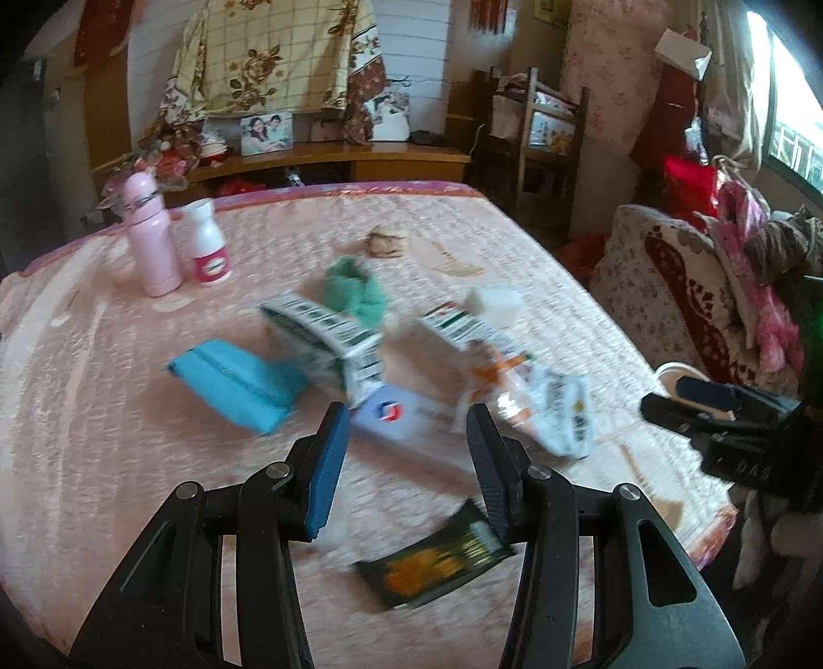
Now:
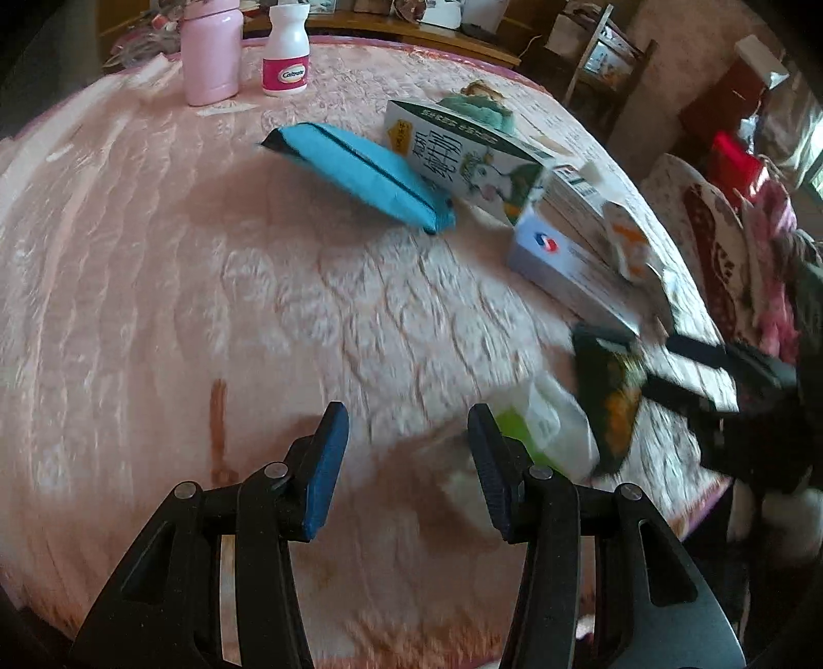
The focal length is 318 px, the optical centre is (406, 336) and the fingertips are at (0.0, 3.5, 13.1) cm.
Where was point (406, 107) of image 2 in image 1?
[265, 312]
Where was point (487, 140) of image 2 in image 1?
[310, 340]
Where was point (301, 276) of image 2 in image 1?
[208, 462]
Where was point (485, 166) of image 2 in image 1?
[316, 362]
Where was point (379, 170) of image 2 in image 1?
[242, 381]
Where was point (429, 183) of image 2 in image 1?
[289, 377]
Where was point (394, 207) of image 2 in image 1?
[242, 417]
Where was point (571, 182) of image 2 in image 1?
[442, 326]
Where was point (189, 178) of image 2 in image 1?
[144, 375]
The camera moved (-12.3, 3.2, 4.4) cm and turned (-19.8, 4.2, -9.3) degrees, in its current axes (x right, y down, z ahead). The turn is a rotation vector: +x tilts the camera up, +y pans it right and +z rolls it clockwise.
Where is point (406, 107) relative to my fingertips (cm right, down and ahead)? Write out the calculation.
In image 1: (265, 312)
Lens distortion: too large to triangulate
Depth by eye ≈ 17.2 cm
Right of the camera ≈ 0.0 cm
Down from the camera ≈ -15.4 cm
From the fingertips = (right, down, depth) - fingertips = (0.0, -15.4, 17.2) - (0.0, 3.5, 13.1) = (0.0, -18.9, 4.1) cm
Between the fingers? no
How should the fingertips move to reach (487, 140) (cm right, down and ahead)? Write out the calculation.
In image 1: (310, 340)
Lens distortion: too large to triangulate
Depth by eye ≈ 15.4 cm
Right of the camera ≈ 4.7 cm
Down from the camera ≈ -11.4 cm
From the fingertips = (right, down, depth) - fingertips = (4.7, -11.4, 15.4) - (0.0, 3.5, 13.1) = (4.7, -14.9, 2.3) cm
Between the fingers? no
